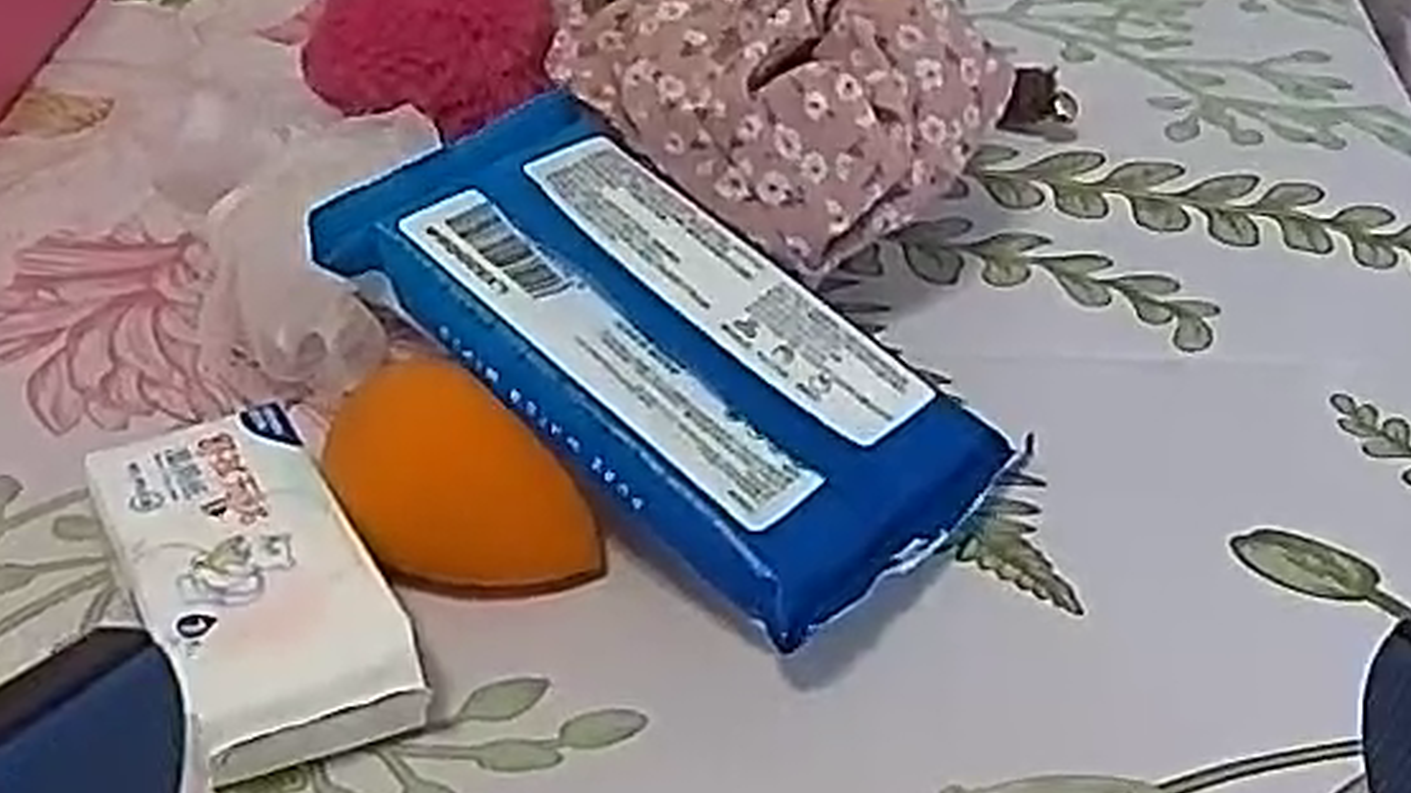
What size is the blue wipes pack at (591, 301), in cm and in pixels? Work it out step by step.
Real size ≈ 12.6 cm
Endpoints: (418, 162), (913, 560)
Apparent size = sqrt((913 - 418)^2 + (560 - 162)^2) = 635 px
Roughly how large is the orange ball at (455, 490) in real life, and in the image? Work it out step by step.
Real size ≈ 4.8 cm
Endpoints: (376, 377), (526, 591)
Apparent size = sqrt((526 - 376)^2 + (591 - 377)^2) = 261 px
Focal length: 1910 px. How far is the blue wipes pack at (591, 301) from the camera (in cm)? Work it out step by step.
Depth = focal length * real size / apparent size = 1910 * 12.6 / 635 = 37.9 cm
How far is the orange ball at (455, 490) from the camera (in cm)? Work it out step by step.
Depth = focal length * real size / apparent size = 1910 * 4.8 / 261 = 35.1 cm
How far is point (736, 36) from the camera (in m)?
0.394
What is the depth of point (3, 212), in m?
0.466
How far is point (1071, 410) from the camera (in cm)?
40.0
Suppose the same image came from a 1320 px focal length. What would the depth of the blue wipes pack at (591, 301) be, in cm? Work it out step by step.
Depth = focal length * real size / apparent size = 1320 * 12.6 / 635 = 26.2 cm
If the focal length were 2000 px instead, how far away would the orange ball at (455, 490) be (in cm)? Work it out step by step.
Depth = focal length * real size / apparent size = 2000 * 4.8 / 261 = 36.8 cm
